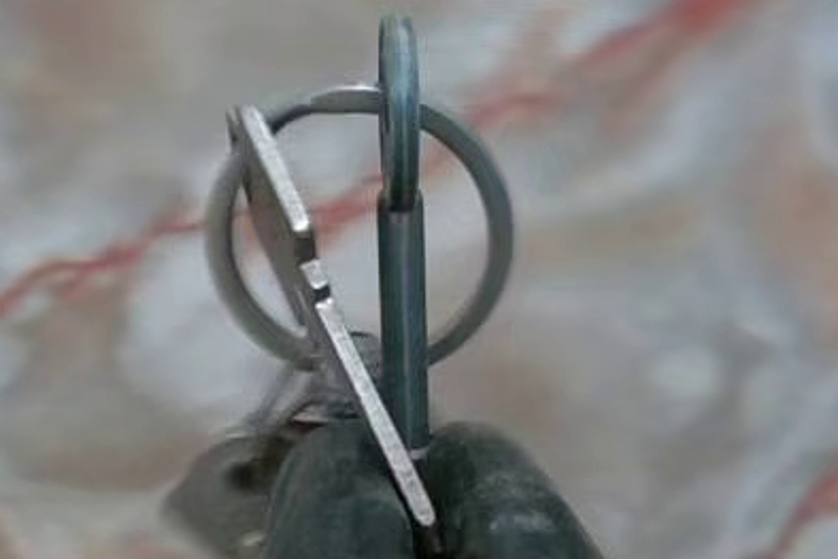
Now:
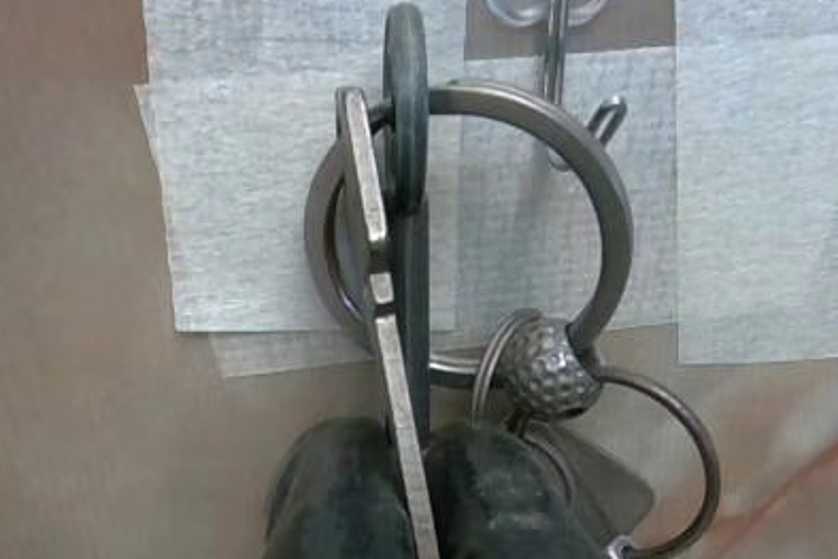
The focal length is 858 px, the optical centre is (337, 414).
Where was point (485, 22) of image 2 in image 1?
out of view
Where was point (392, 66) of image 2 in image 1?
moved
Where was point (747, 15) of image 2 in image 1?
out of view
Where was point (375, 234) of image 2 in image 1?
moved
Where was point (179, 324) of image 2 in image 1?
out of view
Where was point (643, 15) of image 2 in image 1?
out of view
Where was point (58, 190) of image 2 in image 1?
out of view
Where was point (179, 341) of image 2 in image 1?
out of view
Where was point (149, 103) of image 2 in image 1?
out of view
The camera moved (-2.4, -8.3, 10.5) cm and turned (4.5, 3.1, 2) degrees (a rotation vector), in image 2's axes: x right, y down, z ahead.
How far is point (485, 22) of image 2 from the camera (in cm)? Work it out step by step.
Match in image 1: out of view, so can't triangulate
Depth by eye ≈ 9.1 cm
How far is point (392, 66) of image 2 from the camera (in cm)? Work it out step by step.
Match in image 1: it moved, so can't triangulate
Depth by eye ≈ 9.0 cm
